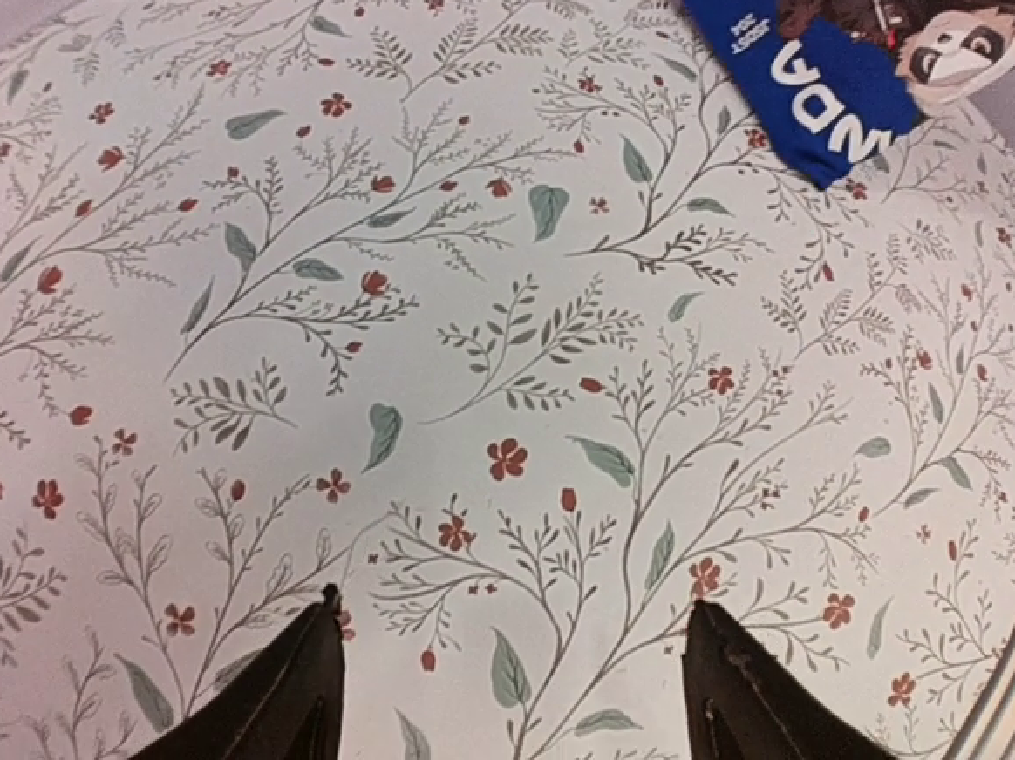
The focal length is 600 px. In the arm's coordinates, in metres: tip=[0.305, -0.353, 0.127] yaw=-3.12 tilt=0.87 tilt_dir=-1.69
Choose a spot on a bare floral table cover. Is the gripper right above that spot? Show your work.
Bare floral table cover: at (396, 272)
Going straight down, the gripper lands at: (461, 605)
Error right in the picture ~ -0.032 m
Error up in the picture ~ 0.137 m
Picture right, in the arm's axes = (cos(yaw), sin(yaw)) = (cos(-3.12), sin(-3.12)) = (-1.000, -0.022)
Picture up, in the arm's axes = (-sin(yaw), cos(yaw)) = (0.022, -1.000)
Move = error right * picture right + error up * picture up = -0.032 * (-1.000, -0.022) + 0.137 * (0.022, -1.000) = (0.035, -0.136) m
Target = tip + move = (0.305, -0.353) + (0.035, -0.136) = (0.340, -0.489) m
Length of the move = sqrt(0.035**2 + (-0.136)**2) = 0.140 m
Lined up (within 0.02 m)? 0.140 >= 0.02, so no
